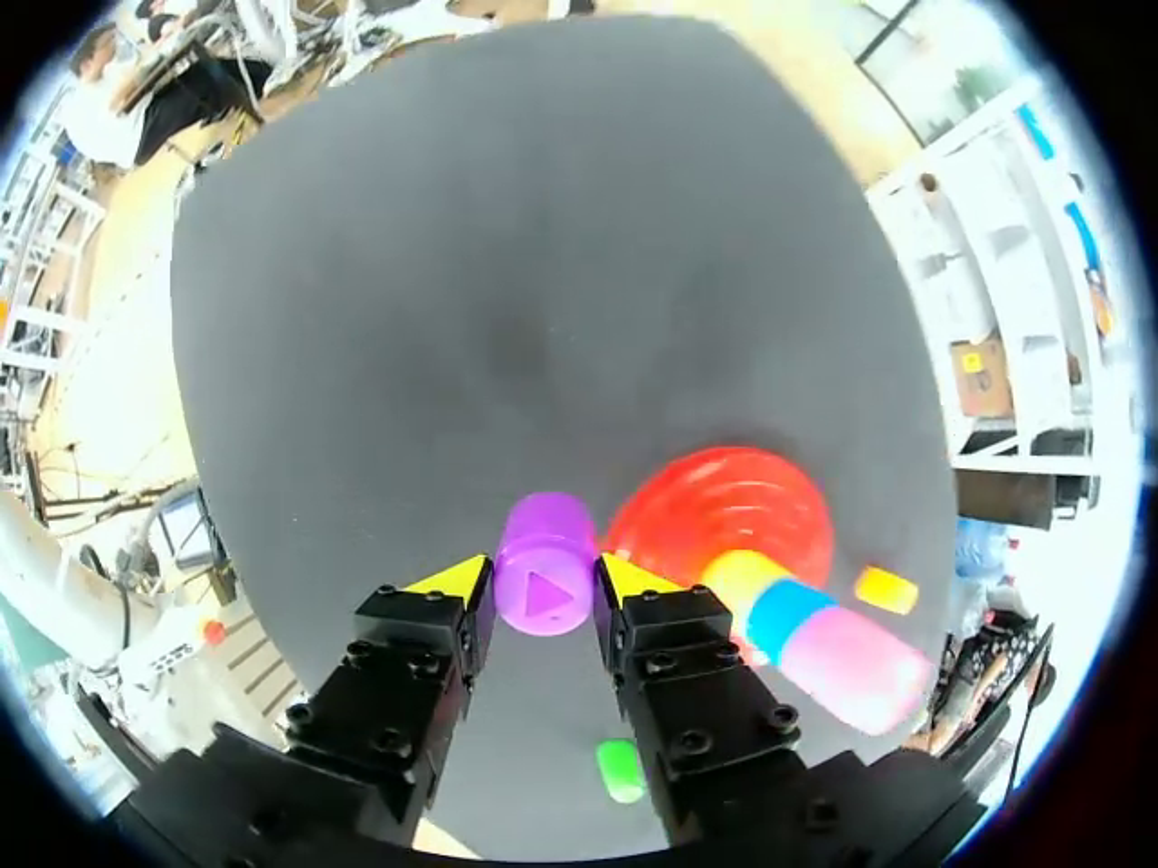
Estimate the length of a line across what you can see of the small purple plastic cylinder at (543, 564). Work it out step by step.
True span ~ 2.8 cm
Opposite edges: (494, 564), (592, 564)
Span in pixels = 592 - 494 = 98 px
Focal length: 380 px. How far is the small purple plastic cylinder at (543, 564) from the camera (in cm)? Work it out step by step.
Depth = focal length * true span / span in pixels = 380 * 2.8 / 98 = 10.9 cm
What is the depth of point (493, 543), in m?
0.22
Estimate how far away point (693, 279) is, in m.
0.23
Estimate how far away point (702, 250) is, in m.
0.23
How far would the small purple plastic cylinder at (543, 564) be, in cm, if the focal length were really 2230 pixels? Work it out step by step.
Depth = focal length * true span / span in pixels = 2230 * 2.8 / 98 = 63.7 cm
